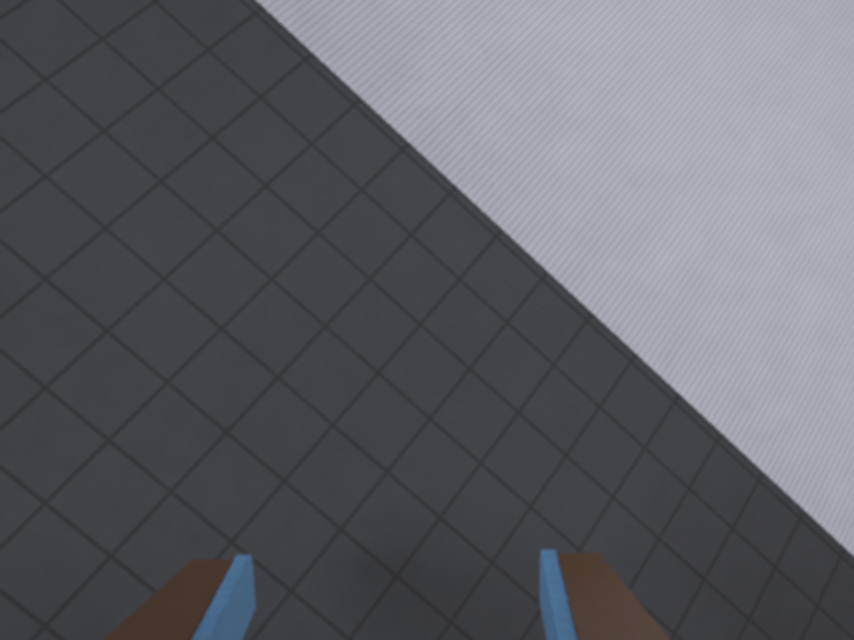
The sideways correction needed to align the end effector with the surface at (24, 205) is 7.1 centimeters left.
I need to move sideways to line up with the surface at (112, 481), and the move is 5.2 centimeters left.
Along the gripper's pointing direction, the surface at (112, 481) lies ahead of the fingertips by 2.1 centimeters.
